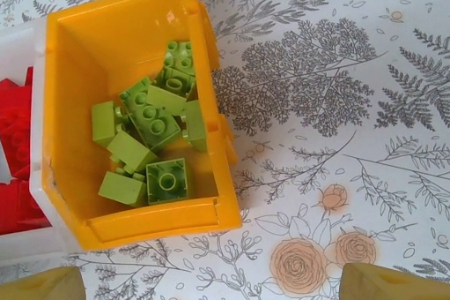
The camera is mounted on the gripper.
How far should the hand move laterally to line up with the orange container at (106, 43)? Answer in cm. Number only. Positive means right.
-8.5

If we only count the gripper's forward direction, how far is the orange container at (106, 43) from the fingertips? Answer in cm. Number only.
23.2

